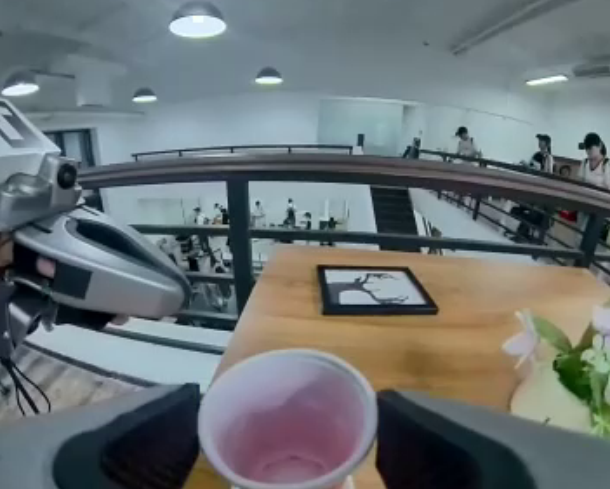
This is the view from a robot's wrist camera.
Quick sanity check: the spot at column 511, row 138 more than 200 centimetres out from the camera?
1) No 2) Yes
2

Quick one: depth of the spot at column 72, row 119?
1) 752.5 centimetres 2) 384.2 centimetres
2

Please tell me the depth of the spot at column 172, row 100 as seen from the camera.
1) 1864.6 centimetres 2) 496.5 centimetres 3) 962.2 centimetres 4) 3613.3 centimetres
2

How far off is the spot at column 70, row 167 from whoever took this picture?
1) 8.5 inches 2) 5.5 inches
2

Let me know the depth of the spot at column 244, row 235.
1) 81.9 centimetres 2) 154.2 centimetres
1

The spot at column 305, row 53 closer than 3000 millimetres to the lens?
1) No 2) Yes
1

